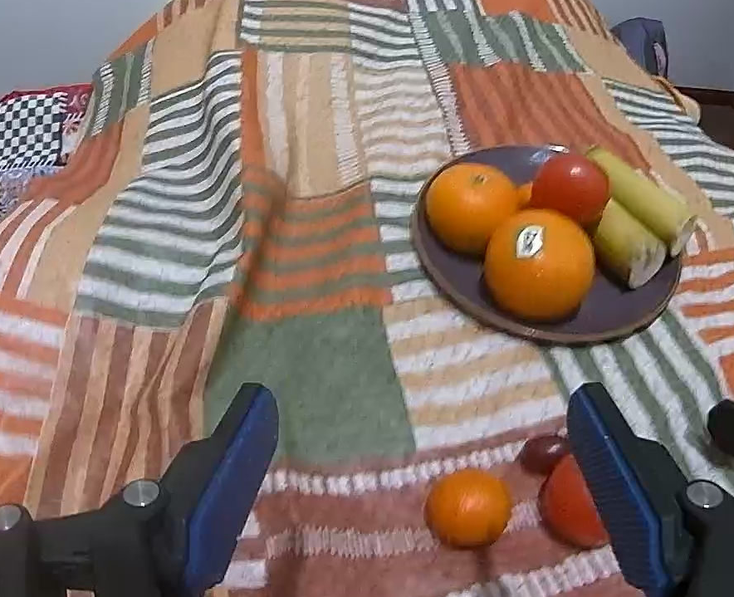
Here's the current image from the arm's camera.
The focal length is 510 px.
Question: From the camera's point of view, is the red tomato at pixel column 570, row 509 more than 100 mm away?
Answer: yes

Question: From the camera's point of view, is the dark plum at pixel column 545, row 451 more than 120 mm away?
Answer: yes

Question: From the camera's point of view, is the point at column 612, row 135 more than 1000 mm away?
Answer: no

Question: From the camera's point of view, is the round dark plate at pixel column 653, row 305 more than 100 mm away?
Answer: yes

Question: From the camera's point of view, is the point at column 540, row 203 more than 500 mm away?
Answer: no

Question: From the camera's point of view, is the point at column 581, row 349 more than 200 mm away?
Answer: yes

